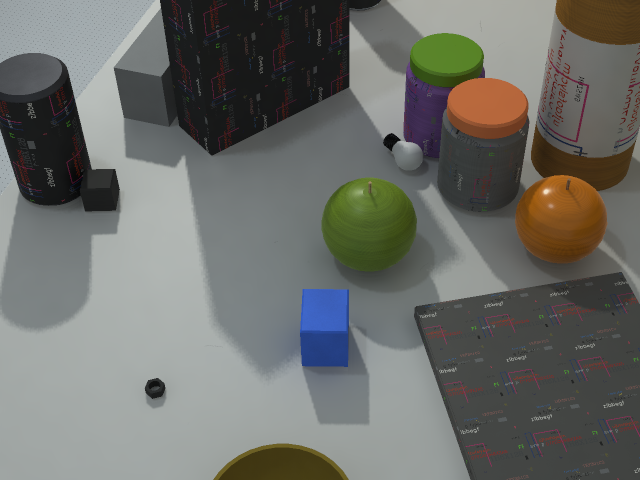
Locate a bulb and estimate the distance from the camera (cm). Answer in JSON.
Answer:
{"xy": [404, 152], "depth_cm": 89.8}

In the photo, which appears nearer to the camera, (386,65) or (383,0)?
(386,65)

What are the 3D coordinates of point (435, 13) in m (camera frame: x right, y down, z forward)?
(0.125, -0.245, 1.093)

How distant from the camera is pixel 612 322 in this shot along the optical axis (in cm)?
77.1

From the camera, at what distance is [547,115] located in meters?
0.865

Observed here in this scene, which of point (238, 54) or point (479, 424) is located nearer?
point (479, 424)

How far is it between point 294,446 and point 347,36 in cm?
44.2

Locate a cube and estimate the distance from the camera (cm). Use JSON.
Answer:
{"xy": [99, 190], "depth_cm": 86.7}

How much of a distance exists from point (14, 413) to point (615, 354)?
445 millimetres

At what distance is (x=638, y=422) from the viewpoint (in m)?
0.707

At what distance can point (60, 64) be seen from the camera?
833 mm

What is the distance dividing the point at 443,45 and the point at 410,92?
1.96 inches

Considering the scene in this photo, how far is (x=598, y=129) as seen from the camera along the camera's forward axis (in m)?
0.840

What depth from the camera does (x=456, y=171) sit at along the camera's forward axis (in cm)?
84.7

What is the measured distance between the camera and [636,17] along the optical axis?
763 mm

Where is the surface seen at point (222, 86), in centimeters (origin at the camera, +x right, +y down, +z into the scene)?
(-8.6, -13.6, 89.2)

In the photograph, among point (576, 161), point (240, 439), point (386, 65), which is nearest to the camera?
point (240, 439)

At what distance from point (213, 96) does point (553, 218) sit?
316 millimetres

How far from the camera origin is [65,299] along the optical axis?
815 millimetres
